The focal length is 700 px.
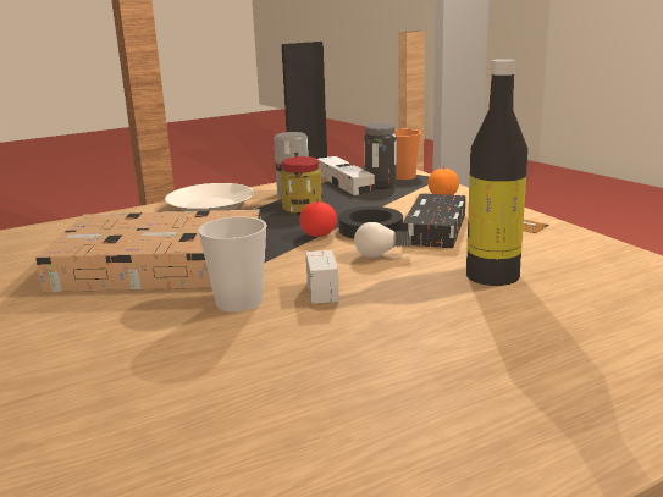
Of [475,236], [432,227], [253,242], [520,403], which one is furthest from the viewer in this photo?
[432,227]

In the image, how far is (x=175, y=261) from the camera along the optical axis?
38.49 inches

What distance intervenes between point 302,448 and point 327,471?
41 millimetres

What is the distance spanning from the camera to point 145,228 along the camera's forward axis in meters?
1.08

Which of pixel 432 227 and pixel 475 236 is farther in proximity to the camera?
pixel 432 227

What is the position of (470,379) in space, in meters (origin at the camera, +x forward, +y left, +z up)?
(0.742, -0.149, -0.140)

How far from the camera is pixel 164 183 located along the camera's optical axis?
2555 mm

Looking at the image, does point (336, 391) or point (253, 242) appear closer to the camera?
point (336, 391)

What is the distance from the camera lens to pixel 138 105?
7.964 ft

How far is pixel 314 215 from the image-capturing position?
1140 millimetres

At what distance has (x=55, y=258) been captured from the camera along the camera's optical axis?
0.98m

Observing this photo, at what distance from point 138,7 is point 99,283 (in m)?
1.62

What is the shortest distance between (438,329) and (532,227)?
1.350 ft

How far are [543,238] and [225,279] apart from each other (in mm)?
539

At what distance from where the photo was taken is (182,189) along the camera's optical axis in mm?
1391

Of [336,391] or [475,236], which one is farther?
[475,236]

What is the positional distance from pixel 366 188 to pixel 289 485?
869 mm

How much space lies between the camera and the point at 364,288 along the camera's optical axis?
0.97 metres

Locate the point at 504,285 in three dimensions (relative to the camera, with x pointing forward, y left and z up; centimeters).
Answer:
(96.4, -24.1, -5.1)

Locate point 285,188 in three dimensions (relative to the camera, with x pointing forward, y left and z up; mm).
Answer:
(1280, 85, 110)

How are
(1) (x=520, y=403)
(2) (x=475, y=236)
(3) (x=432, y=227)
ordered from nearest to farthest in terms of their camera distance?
(1) (x=520, y=403) → (2) (x=475, y=236) → (3) (x=432, y=227)

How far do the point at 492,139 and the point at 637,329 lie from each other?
29.6 cm

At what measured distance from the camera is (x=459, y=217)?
1164 mm
